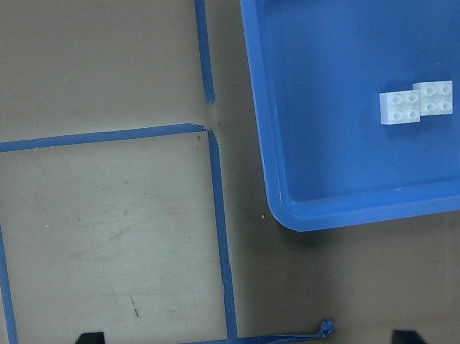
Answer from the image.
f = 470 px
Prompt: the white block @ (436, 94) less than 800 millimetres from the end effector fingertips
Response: yes

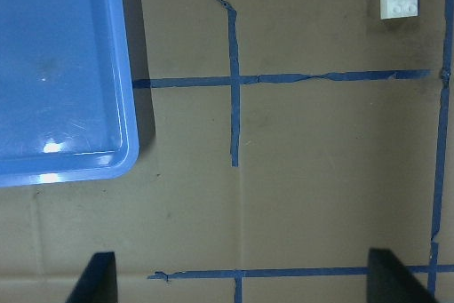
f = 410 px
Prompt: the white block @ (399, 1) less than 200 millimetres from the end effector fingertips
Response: no

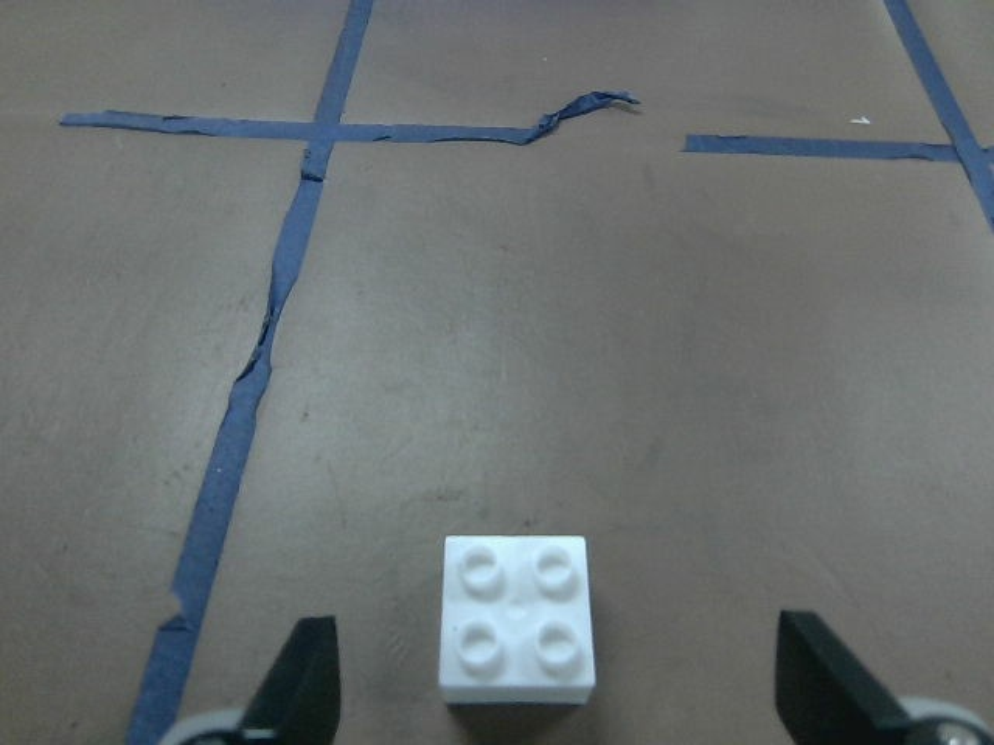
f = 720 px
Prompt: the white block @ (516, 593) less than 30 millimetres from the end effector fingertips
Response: yes

